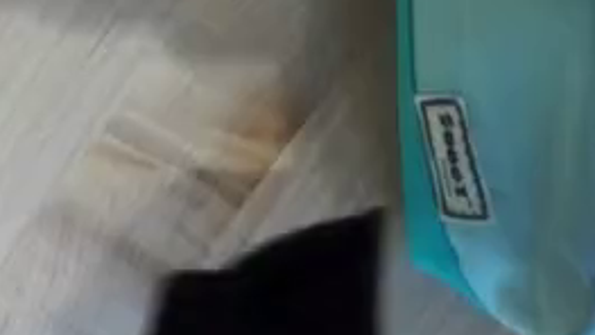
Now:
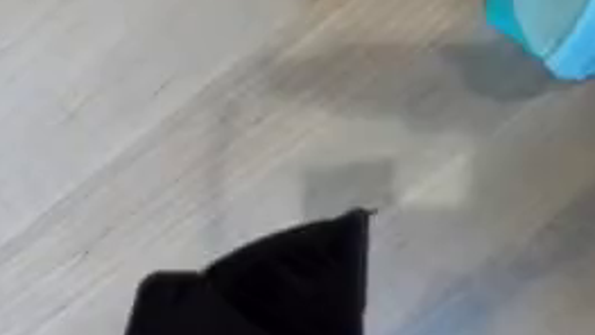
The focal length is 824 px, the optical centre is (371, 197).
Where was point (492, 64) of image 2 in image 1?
[433, 309]
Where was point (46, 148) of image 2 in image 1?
out of view
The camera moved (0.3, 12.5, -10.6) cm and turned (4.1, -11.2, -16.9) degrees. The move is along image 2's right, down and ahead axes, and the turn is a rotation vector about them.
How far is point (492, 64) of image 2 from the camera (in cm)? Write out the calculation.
Match in image 1: (433, 309)
Lens distortion: small
With the camera's turn undone = (433, 309) rotated by (-4.1, 11.2, 16.9) degrees = (553, 412)
Disparity in y = 412 − 64 = 348 px
Pixels from centre = 412 − 197 = 215 px
Depth = (focal length × move down − pixels from centre × move ahead) / disparity = (824 × 12.5 − 215 × (-10.6)) / 348 = (10300 − (-2279)) / 348 = 12579 / 348 = 36.1 cm
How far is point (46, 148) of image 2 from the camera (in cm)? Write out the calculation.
Match in image 1: out of view, so can't triangulate
Estimated depth ≈ 37.9 cm
